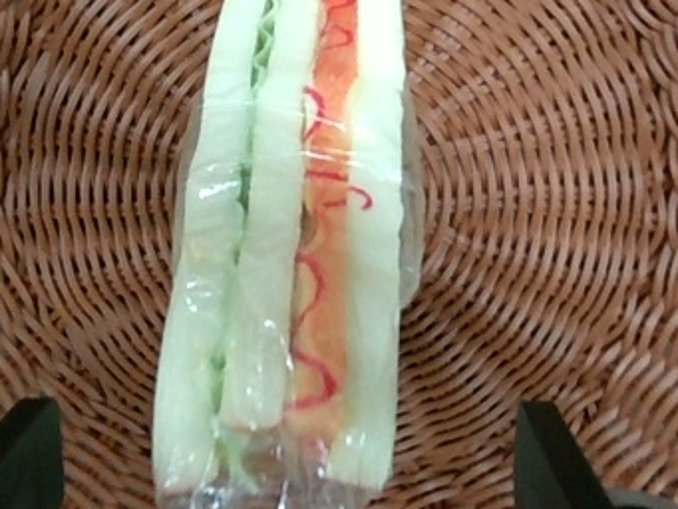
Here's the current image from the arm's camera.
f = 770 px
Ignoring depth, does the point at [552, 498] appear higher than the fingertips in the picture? No.
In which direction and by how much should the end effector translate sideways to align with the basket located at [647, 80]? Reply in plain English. Looks like 10.8 centimeters right.
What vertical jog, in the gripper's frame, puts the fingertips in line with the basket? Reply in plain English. Moving 6.5 centimeters up aligns it.
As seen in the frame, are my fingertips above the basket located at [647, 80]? No.
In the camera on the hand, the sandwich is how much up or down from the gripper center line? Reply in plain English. The sandwich is 3.9 centimeters up.
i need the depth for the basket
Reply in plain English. Depth: 24.9 centimeters.
